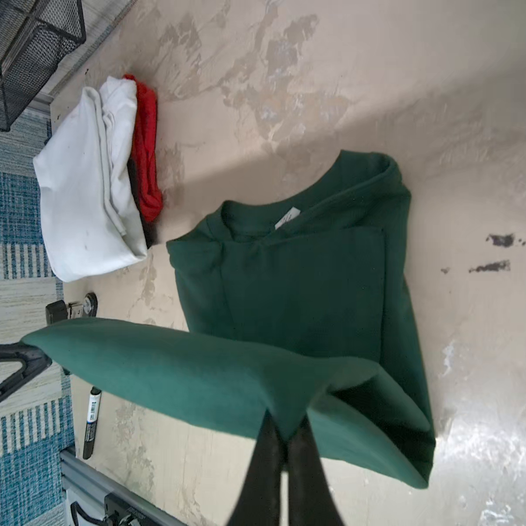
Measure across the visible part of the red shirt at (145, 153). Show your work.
Actual span ~ 18.8 cm
Edge pixels: (139, 81), (152, 221)
Apparent span = sqrt((152 - 139)**2 + (221 - 81)**2) = 141 px
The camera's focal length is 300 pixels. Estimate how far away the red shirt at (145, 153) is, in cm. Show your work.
Distance from the camera = focal length * actual span / apparent span = 300 * 18.8 / 141 = 40.0 cm
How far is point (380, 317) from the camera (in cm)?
23.8
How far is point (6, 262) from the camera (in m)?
0.610
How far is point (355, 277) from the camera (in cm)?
25.0
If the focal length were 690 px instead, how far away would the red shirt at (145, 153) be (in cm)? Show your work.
Distance from the camera = focal length * actual span / apparent span = 690 * 18.8 / 141 = 92.0 cm
